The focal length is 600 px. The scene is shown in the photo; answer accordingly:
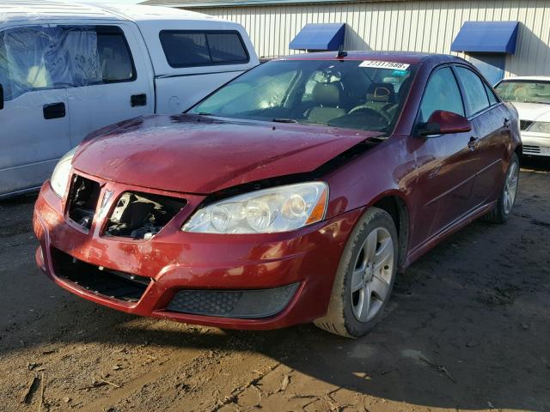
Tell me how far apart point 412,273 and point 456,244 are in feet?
3.12

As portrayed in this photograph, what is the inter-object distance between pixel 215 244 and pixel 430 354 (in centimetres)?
136

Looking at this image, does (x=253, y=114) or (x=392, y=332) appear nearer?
(x=392, y=332)

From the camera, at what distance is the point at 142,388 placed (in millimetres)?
2787

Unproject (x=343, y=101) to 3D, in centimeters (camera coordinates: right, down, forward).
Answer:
(46, -70, 403)

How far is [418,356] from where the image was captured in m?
3.18

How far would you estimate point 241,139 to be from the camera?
333 cm

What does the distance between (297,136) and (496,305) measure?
5.73ft

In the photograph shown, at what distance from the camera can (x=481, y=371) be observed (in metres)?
3.06

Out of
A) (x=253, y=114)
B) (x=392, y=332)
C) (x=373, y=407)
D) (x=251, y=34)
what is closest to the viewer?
(x=373, y=407)

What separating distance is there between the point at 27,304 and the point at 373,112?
246cm

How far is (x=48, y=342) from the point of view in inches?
126

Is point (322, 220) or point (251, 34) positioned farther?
point (251, 34)

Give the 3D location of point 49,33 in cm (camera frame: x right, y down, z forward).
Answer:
(-227, -173, 601)

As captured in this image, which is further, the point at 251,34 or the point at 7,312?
the point at 251,34

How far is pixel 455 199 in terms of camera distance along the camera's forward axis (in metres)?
4.30

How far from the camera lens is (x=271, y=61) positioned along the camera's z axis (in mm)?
4797

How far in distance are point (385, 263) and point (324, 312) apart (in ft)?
2.12

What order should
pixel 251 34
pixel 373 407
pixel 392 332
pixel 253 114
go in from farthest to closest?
pixel 251 34 → pixel 253 114 → pixel 392 332 → pixel 373 407

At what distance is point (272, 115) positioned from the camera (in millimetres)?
4059

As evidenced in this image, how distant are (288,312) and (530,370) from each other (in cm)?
134

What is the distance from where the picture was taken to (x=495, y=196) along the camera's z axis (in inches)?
213

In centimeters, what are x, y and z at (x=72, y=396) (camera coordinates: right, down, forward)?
(-92, 86, 271)
